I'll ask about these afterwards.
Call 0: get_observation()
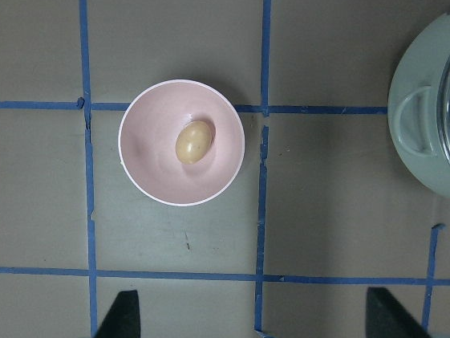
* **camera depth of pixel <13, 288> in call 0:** 543 mm.
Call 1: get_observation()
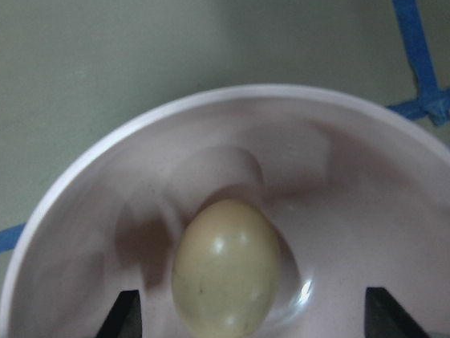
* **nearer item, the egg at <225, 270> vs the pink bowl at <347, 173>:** The egg.
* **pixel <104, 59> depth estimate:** 162 mm.
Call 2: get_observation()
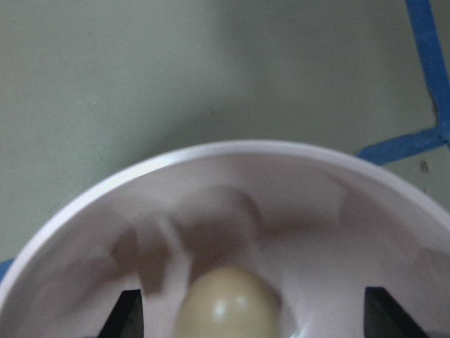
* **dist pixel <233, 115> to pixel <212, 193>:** 36 mm.
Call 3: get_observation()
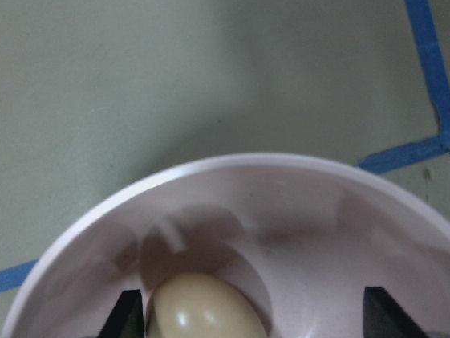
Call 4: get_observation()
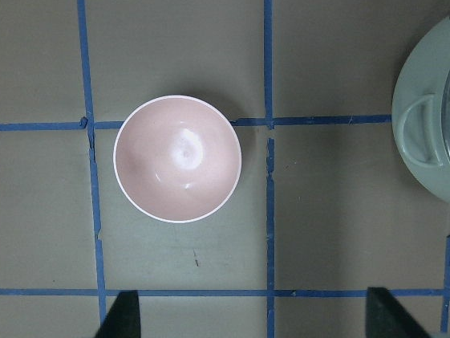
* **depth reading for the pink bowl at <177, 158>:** 487 mm.
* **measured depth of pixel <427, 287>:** 509 mm.
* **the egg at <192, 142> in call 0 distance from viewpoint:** 467 mm.
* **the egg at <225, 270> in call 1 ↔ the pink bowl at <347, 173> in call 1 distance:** 68 mm.
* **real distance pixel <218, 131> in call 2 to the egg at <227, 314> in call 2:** 75 mm.
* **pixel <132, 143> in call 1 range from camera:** 155 mm.
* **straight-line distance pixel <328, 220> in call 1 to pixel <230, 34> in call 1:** 92 mm.
